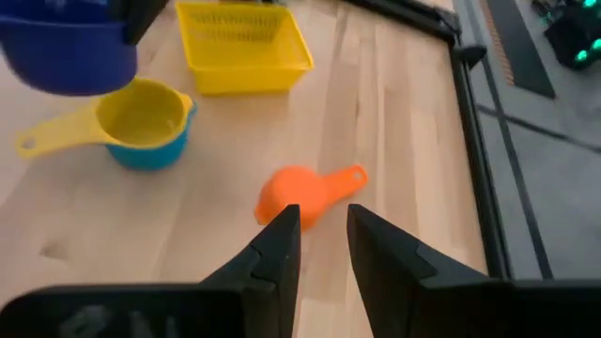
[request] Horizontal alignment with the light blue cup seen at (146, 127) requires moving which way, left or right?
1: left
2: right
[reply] 1: left
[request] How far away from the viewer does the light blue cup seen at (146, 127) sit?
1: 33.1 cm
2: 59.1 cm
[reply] 1: 33.1 cm
